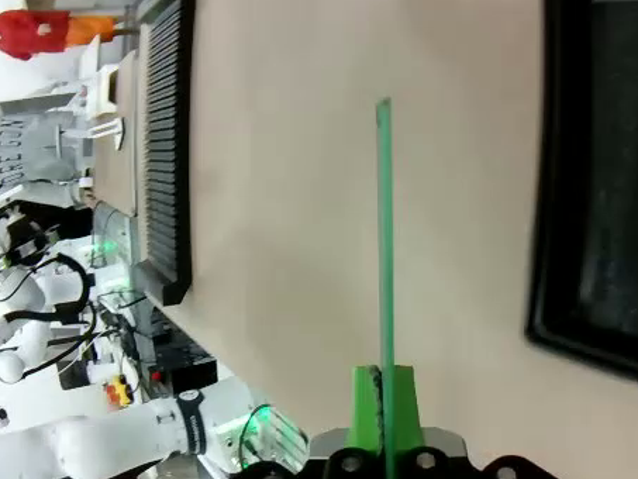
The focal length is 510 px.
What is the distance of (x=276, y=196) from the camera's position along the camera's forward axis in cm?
50.6

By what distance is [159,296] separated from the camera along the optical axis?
0.741 m

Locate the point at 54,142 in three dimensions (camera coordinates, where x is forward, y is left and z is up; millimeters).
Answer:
(2556, 1493, 544)

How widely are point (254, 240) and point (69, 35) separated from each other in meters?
4.400

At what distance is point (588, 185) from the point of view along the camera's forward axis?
0.217 m

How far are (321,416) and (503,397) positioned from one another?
22.8 cm

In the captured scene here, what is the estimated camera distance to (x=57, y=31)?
12.572 feet

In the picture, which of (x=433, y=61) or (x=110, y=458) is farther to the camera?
(x=110, y=458)

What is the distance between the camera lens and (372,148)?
0.375m

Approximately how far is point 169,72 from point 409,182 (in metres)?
0.499

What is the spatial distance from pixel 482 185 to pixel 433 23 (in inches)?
4.56

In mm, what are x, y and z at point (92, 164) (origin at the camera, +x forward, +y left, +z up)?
(2608, 1261, 420)

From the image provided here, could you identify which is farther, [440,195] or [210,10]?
[210,10]

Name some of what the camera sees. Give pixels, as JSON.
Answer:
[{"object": "board", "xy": [383, 275]}]

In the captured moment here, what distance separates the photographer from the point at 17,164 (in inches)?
97.23

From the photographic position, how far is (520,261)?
271 mm

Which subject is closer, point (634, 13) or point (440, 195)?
point (634, 13)

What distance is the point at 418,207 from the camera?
1.110 feet
